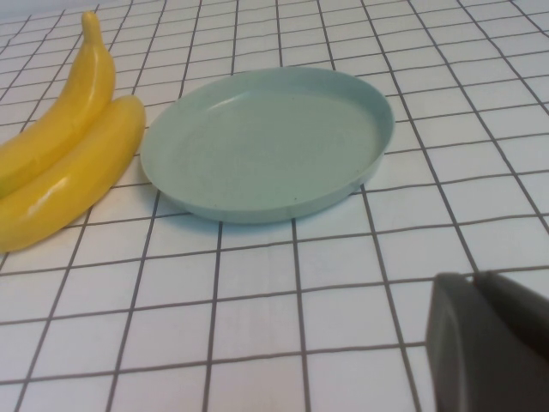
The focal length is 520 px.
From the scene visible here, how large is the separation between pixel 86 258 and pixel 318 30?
14.30 inches

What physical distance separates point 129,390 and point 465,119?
0.30 metres

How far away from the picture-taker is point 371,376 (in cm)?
24.8

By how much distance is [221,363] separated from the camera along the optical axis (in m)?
0.26

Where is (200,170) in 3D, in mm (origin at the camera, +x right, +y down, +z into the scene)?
(-54, -35, 388)

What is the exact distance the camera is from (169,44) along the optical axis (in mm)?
586

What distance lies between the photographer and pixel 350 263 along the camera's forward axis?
11.92 inches

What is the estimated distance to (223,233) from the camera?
336 mm

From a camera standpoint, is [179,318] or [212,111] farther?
[212,111]

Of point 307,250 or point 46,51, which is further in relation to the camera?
point 46,51

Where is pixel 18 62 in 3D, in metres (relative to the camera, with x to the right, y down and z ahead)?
(-0.291, -0.177, 0.600)

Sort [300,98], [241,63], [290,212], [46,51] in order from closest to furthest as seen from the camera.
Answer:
[290,212], [300,98], [241,63], [46,51]

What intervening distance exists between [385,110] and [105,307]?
24.2cm

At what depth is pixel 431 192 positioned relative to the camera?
341 millimetres

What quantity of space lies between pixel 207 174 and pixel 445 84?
0.22m

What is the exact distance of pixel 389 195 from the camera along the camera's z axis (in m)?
0.34

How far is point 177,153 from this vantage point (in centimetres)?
40.8

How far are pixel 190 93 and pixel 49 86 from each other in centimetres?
18.6

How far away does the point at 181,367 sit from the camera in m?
0.26

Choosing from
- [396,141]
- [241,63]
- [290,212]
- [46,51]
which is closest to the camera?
[290,212]

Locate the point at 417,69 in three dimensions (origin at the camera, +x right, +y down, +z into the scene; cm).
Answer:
(12.9, -13.3, 46.9)

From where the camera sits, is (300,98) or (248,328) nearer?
(248,328)

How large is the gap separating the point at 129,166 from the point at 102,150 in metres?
0.04
